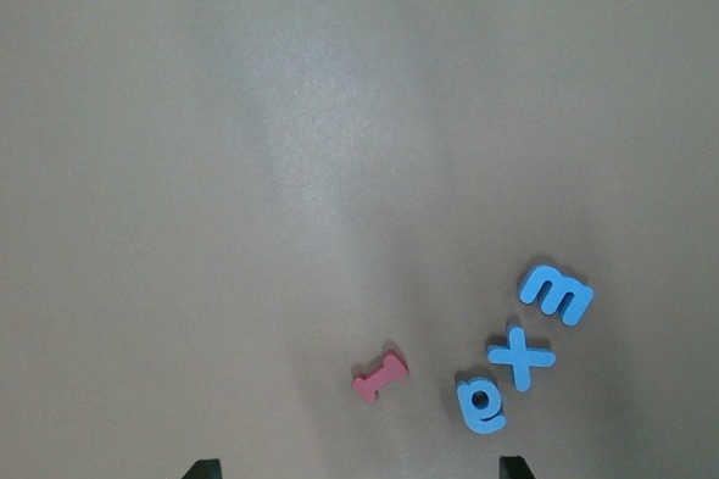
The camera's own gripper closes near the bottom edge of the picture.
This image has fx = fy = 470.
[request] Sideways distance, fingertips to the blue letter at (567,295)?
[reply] Around 11.1cm right.
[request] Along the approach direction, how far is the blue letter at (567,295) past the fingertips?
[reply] Approx. 10.8cm.
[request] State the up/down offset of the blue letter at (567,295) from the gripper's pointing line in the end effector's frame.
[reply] Jog 4.7cm up.
